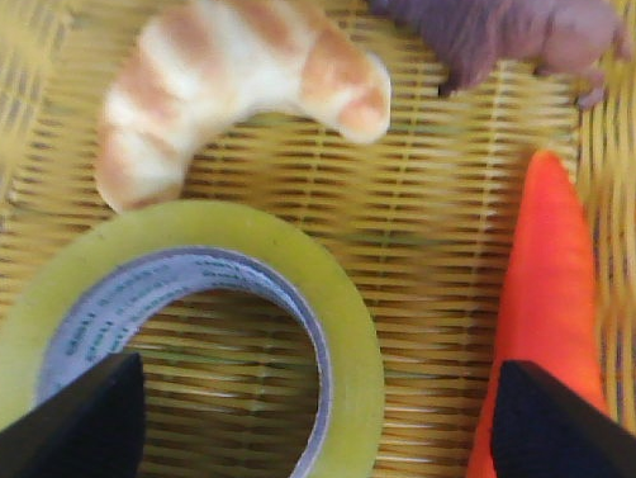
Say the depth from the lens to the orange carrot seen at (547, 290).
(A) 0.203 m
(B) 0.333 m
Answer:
(A)
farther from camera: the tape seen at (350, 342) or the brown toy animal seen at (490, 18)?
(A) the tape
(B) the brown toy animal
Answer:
(B)
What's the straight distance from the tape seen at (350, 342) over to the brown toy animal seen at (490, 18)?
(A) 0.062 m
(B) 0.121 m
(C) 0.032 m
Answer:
(B)
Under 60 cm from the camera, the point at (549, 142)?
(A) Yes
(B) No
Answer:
(A)
